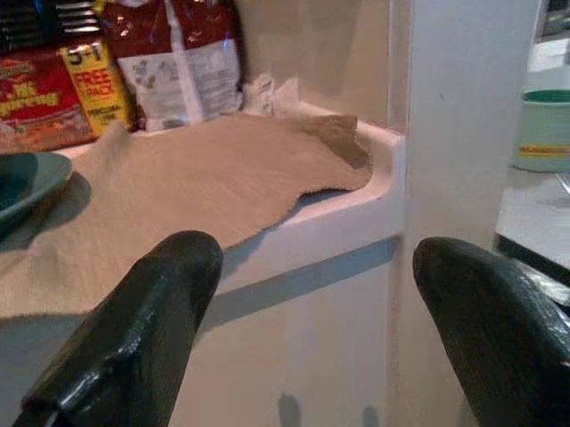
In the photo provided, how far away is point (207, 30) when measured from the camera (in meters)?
0.468

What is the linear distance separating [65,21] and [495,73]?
52.8 centimetres

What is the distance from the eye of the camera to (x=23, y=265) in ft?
0.658

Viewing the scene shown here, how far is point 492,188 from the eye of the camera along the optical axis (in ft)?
0.887

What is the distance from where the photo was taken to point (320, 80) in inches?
12.39

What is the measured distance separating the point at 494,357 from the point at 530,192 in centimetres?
39.5

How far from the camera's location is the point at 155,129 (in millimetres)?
494

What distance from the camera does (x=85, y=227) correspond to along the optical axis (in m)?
0.244

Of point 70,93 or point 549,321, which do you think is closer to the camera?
point 549,321

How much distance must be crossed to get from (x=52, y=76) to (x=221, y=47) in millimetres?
213

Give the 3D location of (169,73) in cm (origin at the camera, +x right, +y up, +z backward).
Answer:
(-15.5, 18.2, -46.8)

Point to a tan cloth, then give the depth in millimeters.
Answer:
(196, 177), 304 millimeters

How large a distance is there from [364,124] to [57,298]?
216mm

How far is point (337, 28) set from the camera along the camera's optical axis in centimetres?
26.7

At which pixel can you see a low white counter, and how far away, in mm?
(339, 226), 230 mm

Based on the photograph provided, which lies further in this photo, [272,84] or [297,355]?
[272,84]

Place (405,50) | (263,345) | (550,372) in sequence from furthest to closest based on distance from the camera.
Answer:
(263,345) → (405,50) → (550,372)

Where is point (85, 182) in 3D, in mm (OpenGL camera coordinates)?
(-176, 26, -311)

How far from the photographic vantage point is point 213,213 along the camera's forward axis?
244 millimetres
